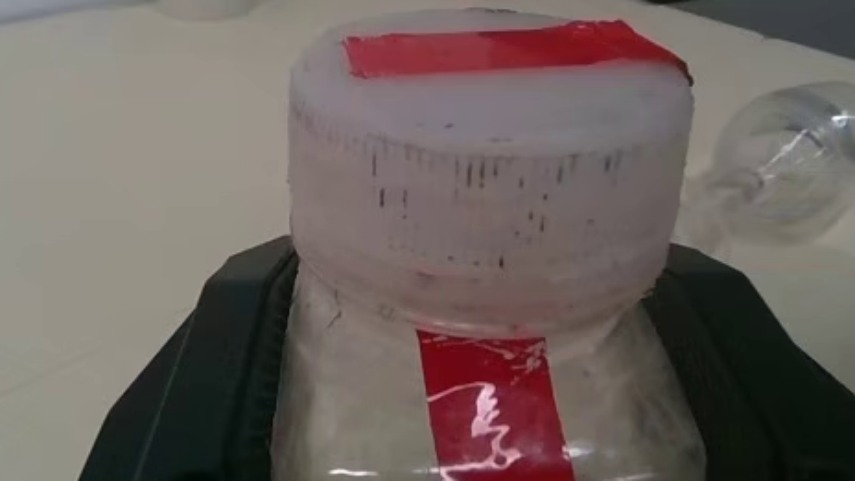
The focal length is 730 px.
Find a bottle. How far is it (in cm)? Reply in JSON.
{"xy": [489, 448], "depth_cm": 6.1}
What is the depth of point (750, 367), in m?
0.06
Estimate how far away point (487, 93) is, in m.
0.07
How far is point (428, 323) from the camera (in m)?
0.07
